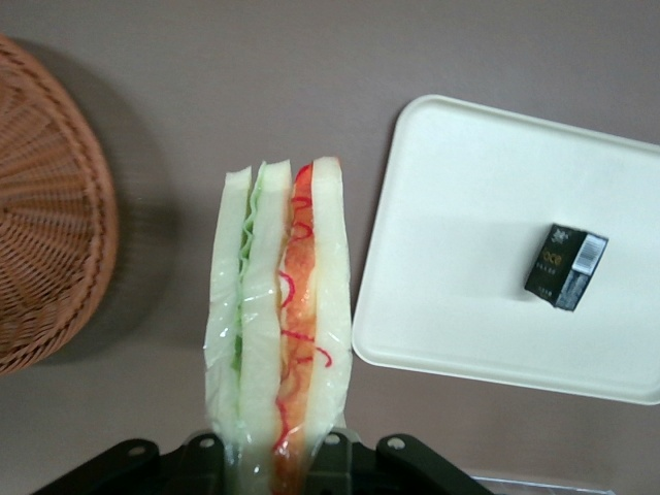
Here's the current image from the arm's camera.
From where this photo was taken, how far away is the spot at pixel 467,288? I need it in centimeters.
The spot at pixel 467,288 sits about 40.5 centimeters away.
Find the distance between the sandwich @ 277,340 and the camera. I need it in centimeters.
Roughly 12.1 centimeters.
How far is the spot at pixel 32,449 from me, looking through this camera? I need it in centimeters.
41.7 centimeters or so.
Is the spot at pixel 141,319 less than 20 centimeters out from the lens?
no
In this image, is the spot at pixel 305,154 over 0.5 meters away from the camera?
no
